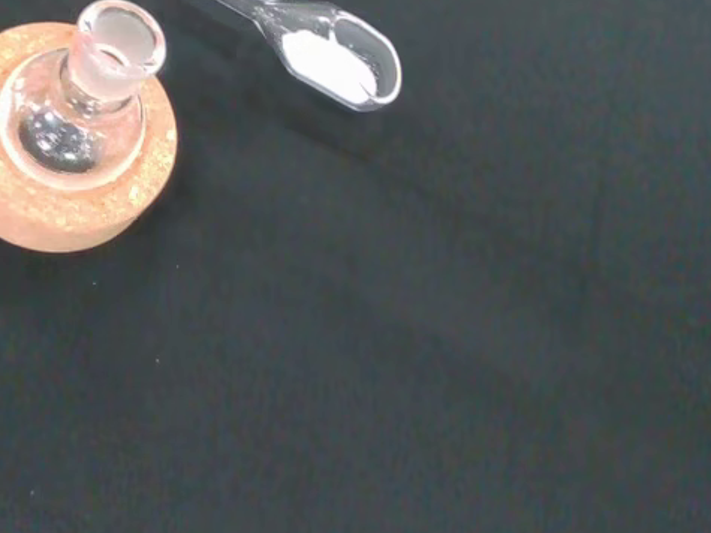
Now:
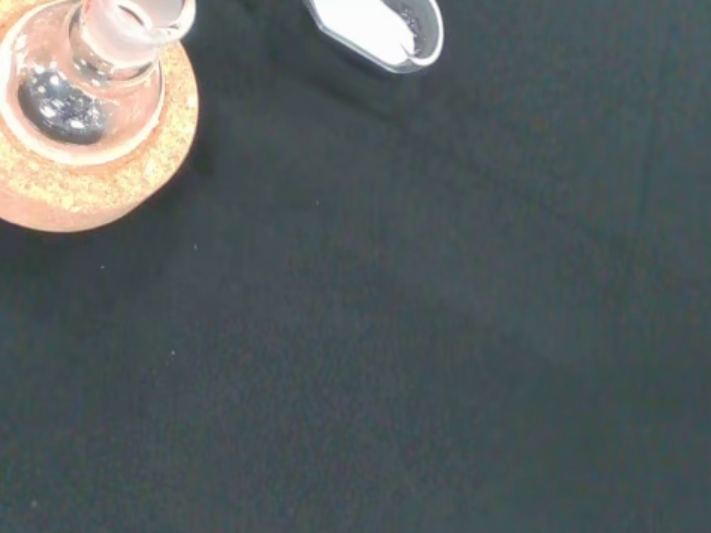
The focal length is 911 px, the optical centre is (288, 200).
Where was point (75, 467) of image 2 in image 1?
[70, 462]
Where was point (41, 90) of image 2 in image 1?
[37, 125]
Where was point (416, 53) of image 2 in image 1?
[377, 92]
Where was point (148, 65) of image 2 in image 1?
[129, 99]
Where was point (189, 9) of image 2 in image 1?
[161, 49]
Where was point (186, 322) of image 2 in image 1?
[170, 334]
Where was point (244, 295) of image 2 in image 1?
[223, 310]
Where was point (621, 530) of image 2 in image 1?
[582, 530]
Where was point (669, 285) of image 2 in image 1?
[623, 303]
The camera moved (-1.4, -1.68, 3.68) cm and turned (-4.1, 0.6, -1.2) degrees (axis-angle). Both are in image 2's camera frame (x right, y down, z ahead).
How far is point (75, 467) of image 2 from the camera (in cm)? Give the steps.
Match in image 1: (70, 462)
Lens distortion: small
Corrected for the turn = (70, 462) rotated by (4.1, -0.6, 1.2) degrees = (59, 389)
Shift in y = 389 − 467 = -78 px
Pixels from centre = 389 − 200 = 189 px
Depth = (focal length × move down − pixels from centre × move ahead) / shift = (911 × (-1.68) − 189 × 3.68) / (-78) = (-1530.48 − 695.52) / (-78) = -2226 / (-78) = 28.5 cm
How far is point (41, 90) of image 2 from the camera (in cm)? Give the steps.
Match in image 1: (37, 125)
Lens distortion: small
Corrected for the turn = (37, 125) rotated by (4.1, -0.6, 1.2) degrees = (27, 53)
Shift in y = 53 − 90 = -37 px
Pixels from centre = 53 − 200 = -147 px
Depth = (focal length × move down − pixels from centre × move ahead) / shift = (911 × (-1.68) − (-147) × 3.68) / (-37) = (-1530.48 − (-540.96)) / (-37) = -989.52 / (-37) = 26.7 cm
